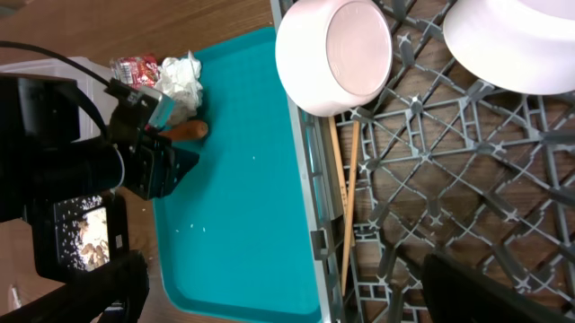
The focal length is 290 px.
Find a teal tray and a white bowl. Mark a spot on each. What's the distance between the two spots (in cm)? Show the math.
Teal tray: at (238, 274), depth ≈ 44.5 cm
White bowl: at (334, 56), depth ≈ 24.2 cm
Offset across the image ≈ 28.4 cm
Depth offset = 44.5 − 24.2 = 20.3 cm
Total distance = √(offset across the image² + depth offset²) = √(28.4² + 20.3²) = 34.9 cm
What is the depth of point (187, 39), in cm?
47.3
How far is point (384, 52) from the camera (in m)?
0.269
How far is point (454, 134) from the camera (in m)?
0.308
